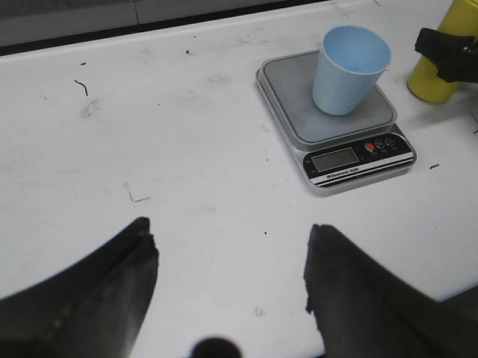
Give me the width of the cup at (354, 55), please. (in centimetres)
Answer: Around 7.1 cm.
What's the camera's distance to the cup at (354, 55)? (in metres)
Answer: Around 0.435 m.
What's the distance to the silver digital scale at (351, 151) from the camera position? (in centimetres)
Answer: Around 44.4 cm.
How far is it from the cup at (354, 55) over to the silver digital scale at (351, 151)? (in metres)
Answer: Around 0.113 m.
